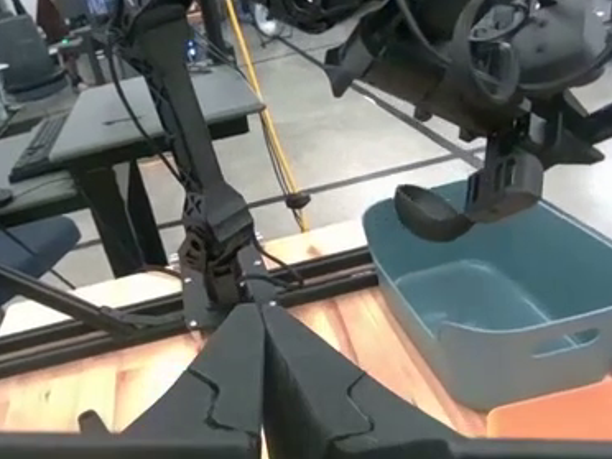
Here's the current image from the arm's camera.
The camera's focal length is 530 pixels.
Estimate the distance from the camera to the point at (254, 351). Approximately 81 mm.
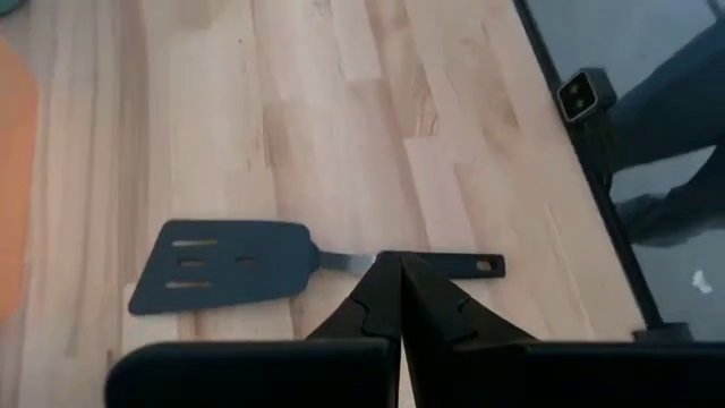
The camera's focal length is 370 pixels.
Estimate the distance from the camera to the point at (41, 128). Approximately 340 mm.
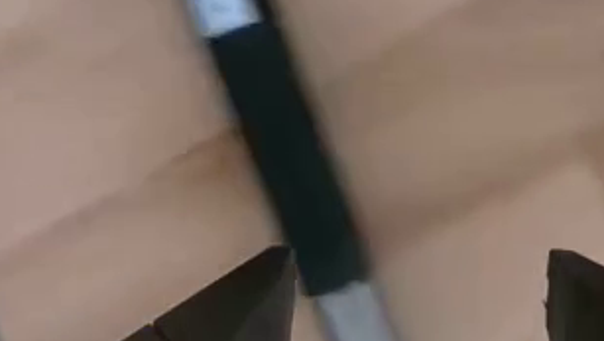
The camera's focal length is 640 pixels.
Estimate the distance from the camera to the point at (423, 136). Approximately 163 mm.
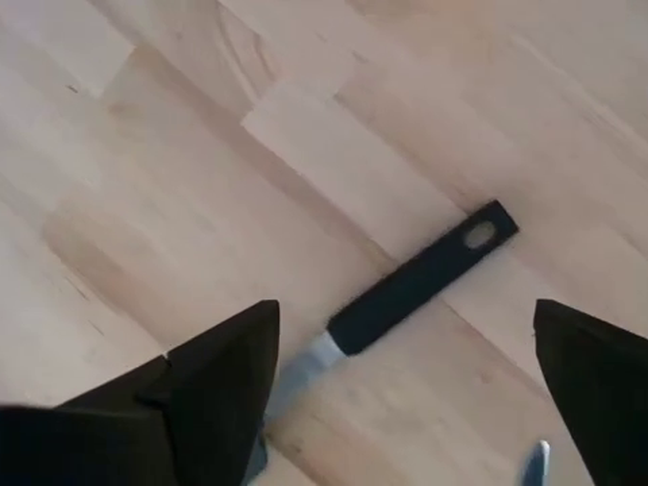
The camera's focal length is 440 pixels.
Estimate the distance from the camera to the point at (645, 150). Approximately 217 mm.
